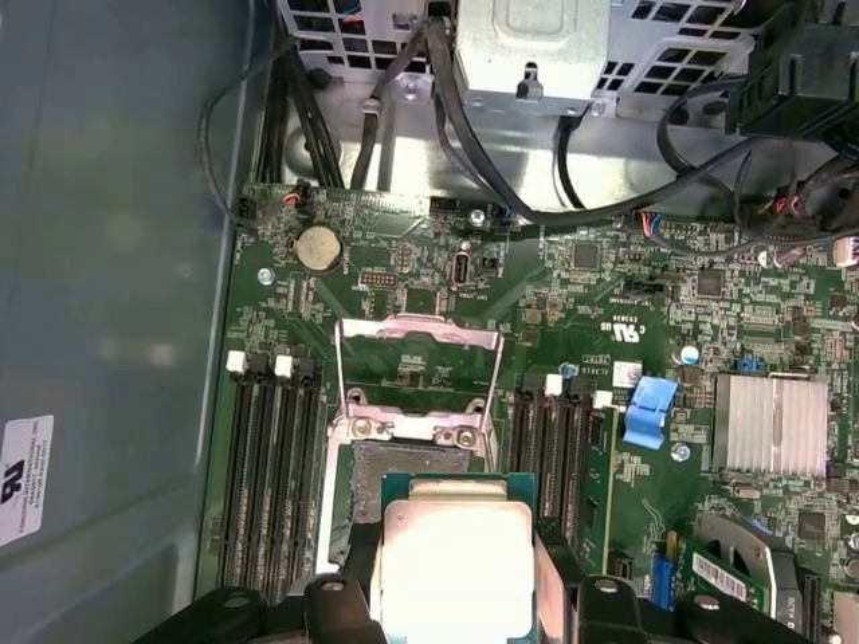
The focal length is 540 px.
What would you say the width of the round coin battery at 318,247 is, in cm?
2.2 centimetres

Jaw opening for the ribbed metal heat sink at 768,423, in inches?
1.8 inches

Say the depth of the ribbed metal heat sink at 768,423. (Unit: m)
0.230 metres

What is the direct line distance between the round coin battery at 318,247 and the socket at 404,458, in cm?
10.2 centimetres

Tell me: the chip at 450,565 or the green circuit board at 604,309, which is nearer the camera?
the chip

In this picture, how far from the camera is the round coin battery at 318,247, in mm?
240 millimetres

